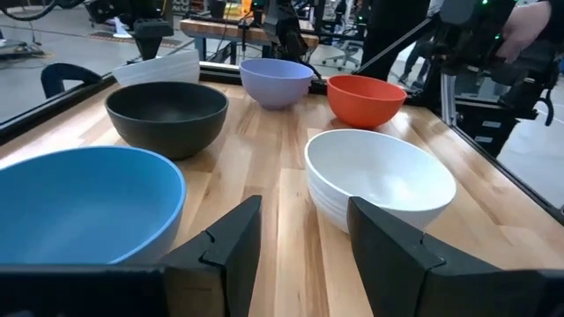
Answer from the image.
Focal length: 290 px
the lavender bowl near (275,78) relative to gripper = left 1.1 in, up 0.8 in, forward 16.9 in
